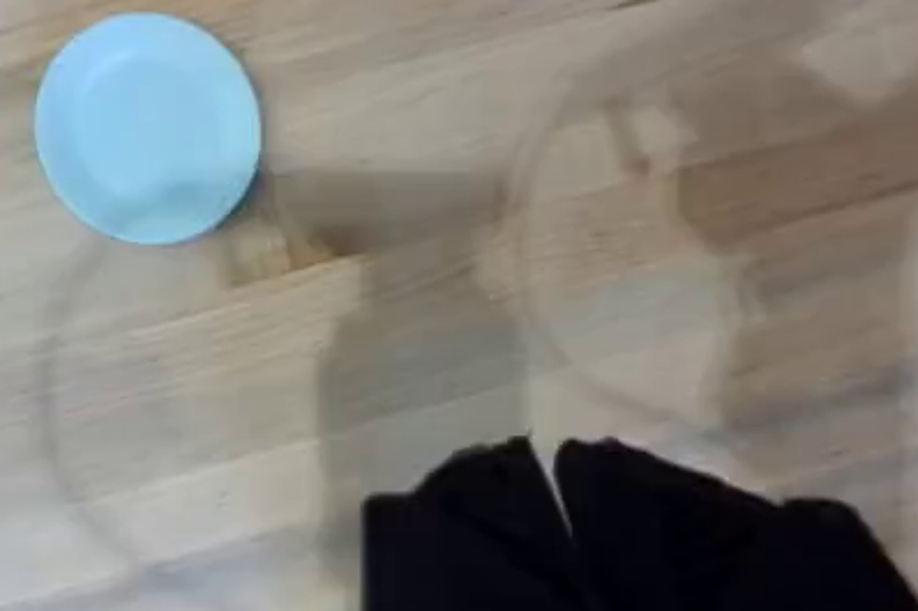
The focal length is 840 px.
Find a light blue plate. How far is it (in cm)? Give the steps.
Location: (146, 100)
Edges: (35, 129), (259, 129)
Apparent size = 259 − 35 = 224 px
Real size ≈ 11.4 cm
Distance = focal length × real size / apparent size = 840 × 11.4 / 224 = 42.8 cm
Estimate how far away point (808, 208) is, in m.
0.47
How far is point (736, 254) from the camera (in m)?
0.47
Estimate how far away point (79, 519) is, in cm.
46.6
